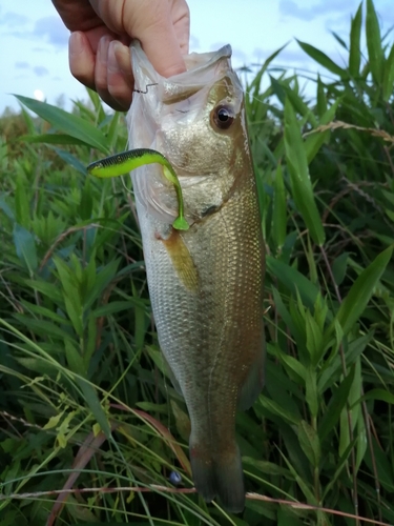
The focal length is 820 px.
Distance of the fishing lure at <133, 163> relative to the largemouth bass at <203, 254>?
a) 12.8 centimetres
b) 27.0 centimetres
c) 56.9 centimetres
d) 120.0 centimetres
a)
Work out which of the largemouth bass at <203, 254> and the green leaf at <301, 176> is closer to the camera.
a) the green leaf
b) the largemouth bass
b)
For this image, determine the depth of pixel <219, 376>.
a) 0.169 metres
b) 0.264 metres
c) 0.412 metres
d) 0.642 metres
d)
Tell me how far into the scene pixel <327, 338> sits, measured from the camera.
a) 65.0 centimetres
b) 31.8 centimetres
a)
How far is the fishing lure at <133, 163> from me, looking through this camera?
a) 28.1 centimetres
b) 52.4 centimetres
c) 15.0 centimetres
b)
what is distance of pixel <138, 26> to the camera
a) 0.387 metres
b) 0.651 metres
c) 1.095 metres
b)
